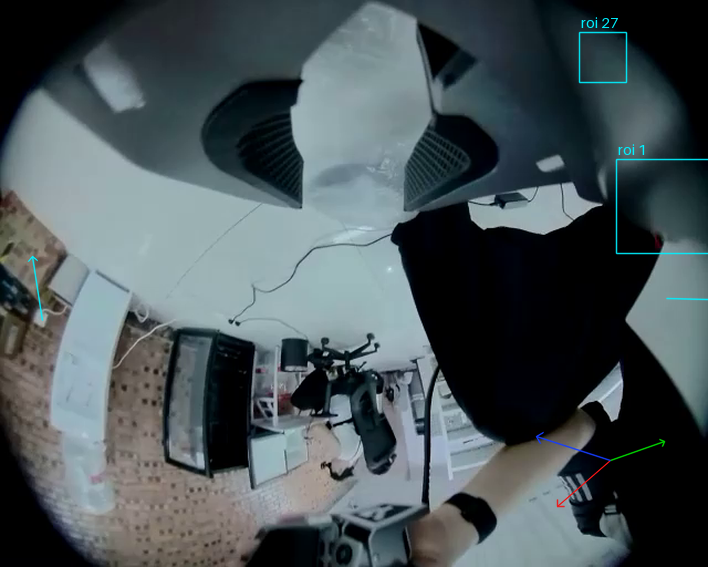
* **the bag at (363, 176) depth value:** 0.341 m
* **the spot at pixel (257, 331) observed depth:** 1.109 m
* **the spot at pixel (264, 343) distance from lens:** 1.364 m
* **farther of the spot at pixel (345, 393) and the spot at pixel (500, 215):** The spot at pixel (345, 393)
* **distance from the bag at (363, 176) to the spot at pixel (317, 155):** 0.111 m
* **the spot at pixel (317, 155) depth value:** 0.292 m
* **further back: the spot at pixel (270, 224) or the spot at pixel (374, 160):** The spot at pixel (270, 224)
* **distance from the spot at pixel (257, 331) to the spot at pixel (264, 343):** 0.330 m
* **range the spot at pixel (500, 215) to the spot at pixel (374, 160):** 0.526 m
